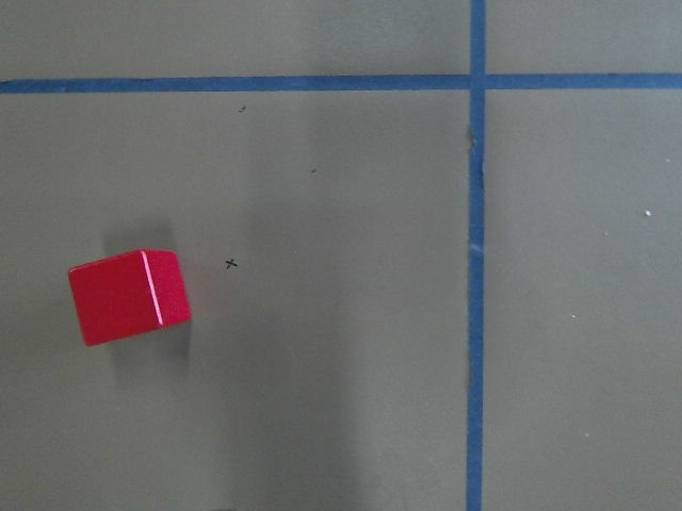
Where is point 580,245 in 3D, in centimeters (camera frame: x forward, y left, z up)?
(32.7, -15.8, 0.6)

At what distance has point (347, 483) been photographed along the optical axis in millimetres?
336

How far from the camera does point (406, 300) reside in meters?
0.334

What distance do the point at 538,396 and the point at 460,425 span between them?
2.17 inches

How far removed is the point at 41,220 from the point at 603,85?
398 millimetres

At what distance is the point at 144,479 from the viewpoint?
1.129ft

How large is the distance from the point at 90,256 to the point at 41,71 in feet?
0.447

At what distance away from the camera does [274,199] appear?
33.9 cm

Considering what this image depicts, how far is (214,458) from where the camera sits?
1.120 feet

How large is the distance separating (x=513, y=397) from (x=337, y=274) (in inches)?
5.66

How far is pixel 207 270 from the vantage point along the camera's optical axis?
0.342m

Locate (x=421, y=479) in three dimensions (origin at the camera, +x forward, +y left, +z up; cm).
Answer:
(33.3, -5.3, -15.3)

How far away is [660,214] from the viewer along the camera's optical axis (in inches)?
12.75

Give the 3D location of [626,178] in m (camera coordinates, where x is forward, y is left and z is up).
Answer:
(0.325, -0.188, 0.050)

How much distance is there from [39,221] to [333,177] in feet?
0.691

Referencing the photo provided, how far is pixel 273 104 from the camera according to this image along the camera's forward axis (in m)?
0.339

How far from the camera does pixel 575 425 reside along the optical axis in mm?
327

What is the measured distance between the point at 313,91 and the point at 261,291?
142mm
